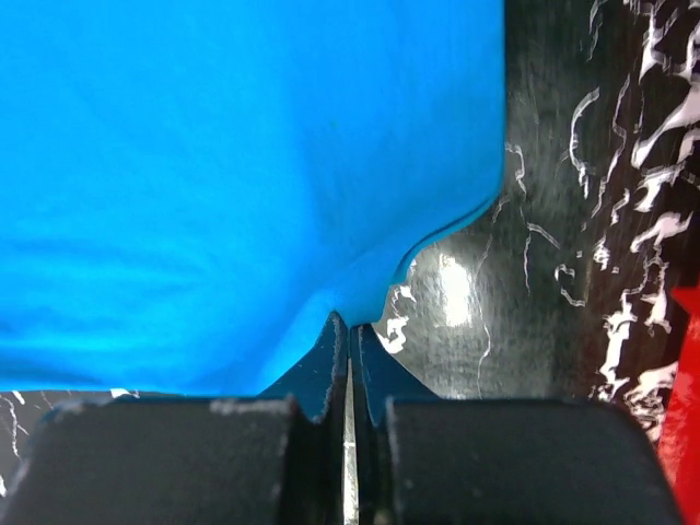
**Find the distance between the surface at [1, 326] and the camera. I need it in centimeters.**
Somewhere near 26.1 cm.

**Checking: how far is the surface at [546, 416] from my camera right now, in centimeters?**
Maybe 3.3 cm.

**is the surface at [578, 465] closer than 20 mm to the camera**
Nope.

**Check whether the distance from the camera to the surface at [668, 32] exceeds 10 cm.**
Yep.

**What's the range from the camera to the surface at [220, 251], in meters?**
Roughly 0.218 m from the viewpoint.

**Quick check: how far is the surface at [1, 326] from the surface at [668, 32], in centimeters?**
Around 36.7 cm, point to point.

